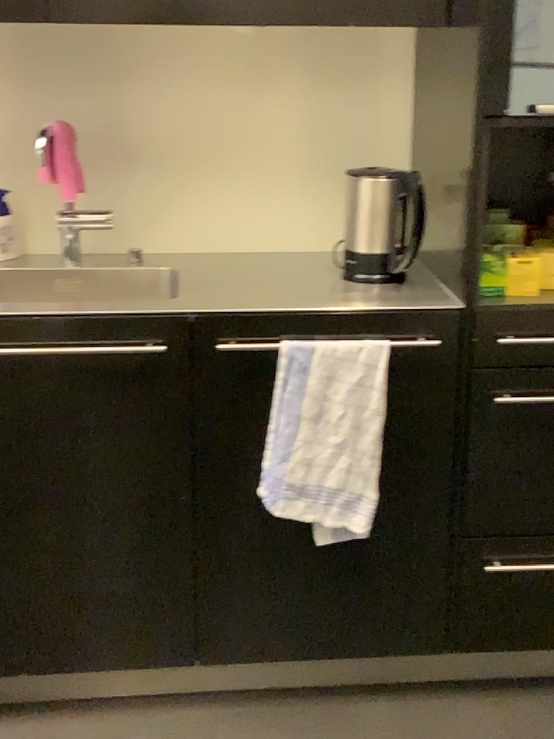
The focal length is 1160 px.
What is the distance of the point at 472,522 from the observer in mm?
2489

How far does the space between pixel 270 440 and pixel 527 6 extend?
38.6 inches

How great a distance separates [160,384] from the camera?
233cm

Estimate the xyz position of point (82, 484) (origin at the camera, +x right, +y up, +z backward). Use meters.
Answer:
(-0.39, -0.23, -2.38)

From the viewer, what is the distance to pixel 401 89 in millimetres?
2820

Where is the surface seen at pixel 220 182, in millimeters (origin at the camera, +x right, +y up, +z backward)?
(-138, 457, -2840)

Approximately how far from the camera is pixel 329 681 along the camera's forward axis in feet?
8.47

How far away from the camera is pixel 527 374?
2.41 meters

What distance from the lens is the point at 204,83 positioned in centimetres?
278

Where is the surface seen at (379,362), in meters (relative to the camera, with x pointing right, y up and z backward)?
(0.21, 0.01, -2.36)

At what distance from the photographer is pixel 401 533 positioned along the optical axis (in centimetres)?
248

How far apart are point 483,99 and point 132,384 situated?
2.91ft

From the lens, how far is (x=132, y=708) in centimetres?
254

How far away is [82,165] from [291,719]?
53.8 inches

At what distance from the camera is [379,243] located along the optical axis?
2.49 metres
